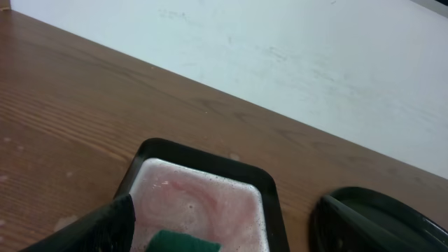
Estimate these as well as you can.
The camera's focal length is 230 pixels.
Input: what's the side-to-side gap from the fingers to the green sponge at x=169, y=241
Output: Left 5 centimetres
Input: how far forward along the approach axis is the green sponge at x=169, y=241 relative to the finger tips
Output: 7 centimetres
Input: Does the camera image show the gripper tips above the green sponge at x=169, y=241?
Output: Yes
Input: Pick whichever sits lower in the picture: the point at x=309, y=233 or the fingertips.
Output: The point at x=309, y=233
